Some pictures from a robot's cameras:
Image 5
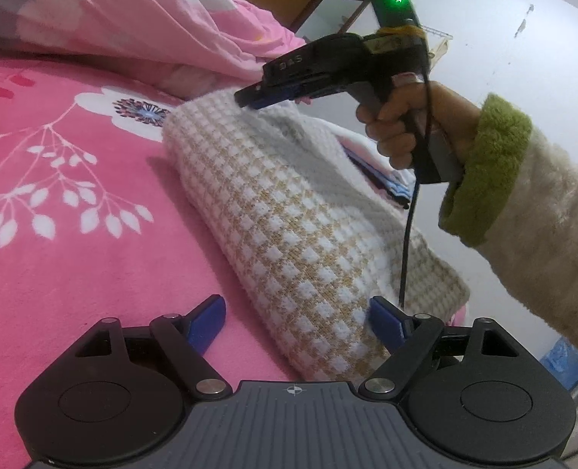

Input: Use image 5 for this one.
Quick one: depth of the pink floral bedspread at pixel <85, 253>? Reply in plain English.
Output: It's roughly 11.8 centimetres from the lens.
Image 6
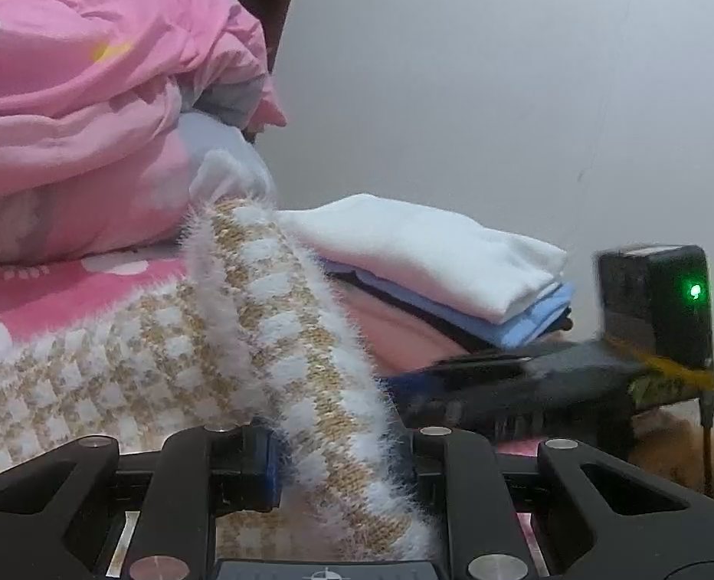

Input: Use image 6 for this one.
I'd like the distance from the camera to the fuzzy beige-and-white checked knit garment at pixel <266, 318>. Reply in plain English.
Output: 11.8 centimetres.
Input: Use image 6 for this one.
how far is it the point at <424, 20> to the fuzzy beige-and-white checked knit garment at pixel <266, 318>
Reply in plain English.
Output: About 155.9 centimetres.
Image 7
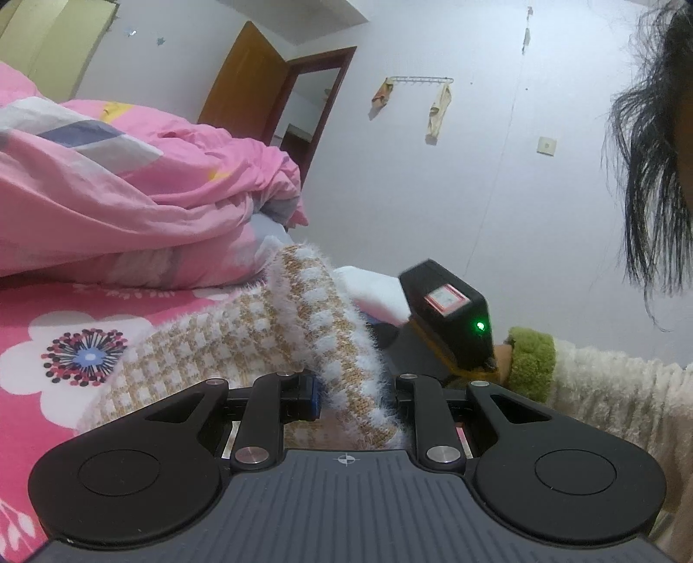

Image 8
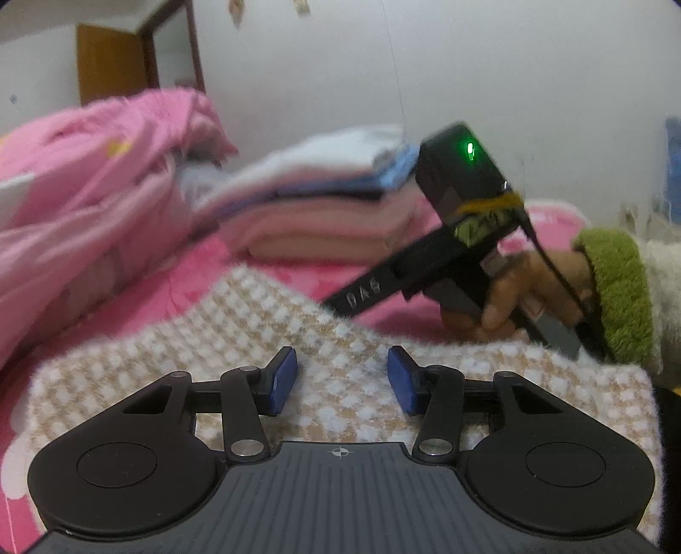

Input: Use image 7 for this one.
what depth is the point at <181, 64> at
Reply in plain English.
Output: That's 160.5 centimetres.
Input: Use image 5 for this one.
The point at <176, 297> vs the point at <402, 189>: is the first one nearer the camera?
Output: yep
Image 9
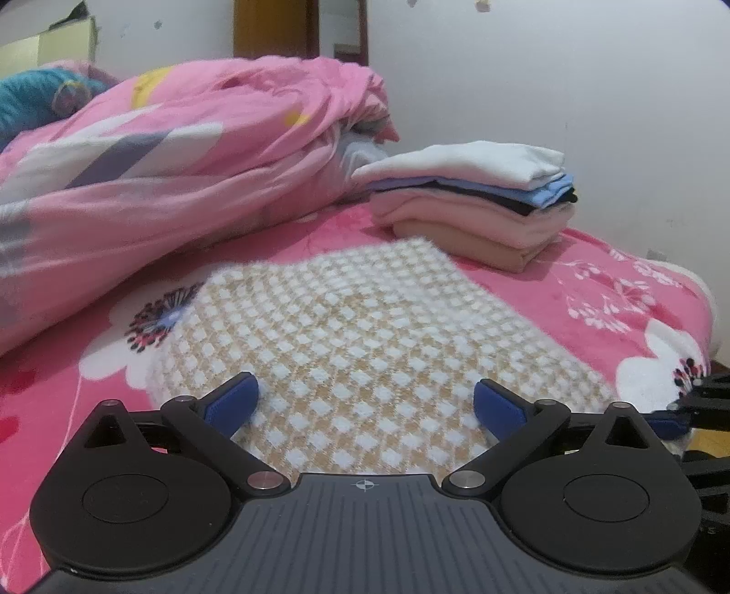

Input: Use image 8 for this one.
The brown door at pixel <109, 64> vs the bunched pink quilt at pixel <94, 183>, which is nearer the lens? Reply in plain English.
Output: The bunched pink quilt sits closer.
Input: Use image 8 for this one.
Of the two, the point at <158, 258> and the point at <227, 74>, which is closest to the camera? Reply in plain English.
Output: I'd say the point at <158, 258>.
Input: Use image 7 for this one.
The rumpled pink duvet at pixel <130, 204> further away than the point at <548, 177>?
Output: nope
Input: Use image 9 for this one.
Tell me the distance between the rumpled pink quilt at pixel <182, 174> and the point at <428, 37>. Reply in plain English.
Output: Somewhere around 150.5 centimetres.
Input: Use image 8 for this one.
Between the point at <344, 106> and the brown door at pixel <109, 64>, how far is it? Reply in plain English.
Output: roughly 155.7 centimetres
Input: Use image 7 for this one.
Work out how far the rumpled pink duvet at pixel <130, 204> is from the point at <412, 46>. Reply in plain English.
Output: Roughly 183.4 centimetres.
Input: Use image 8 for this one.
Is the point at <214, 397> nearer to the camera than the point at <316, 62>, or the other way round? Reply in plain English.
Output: That would be the point at <214, 397>.
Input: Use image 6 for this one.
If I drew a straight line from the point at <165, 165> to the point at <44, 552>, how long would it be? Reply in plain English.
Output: About 64.8 centimetres.
